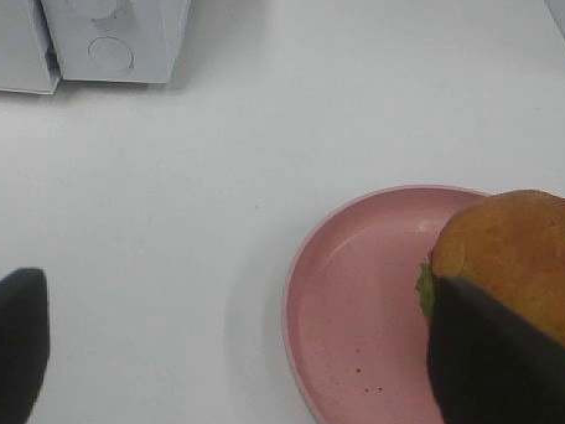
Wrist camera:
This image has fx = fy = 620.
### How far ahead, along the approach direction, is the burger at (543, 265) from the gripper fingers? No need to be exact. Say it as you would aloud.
Six inches.

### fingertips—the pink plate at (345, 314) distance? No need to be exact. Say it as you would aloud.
Eleven inches.

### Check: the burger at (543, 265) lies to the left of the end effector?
Nope.

